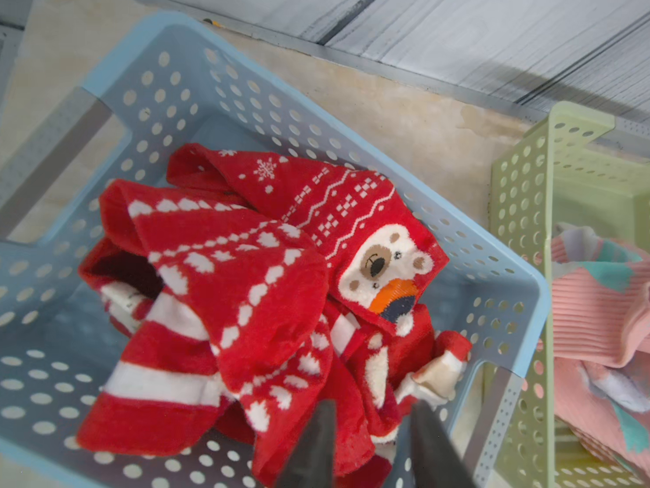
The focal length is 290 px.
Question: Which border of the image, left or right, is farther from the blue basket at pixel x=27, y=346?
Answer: right

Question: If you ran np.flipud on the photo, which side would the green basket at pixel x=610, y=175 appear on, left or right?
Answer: right

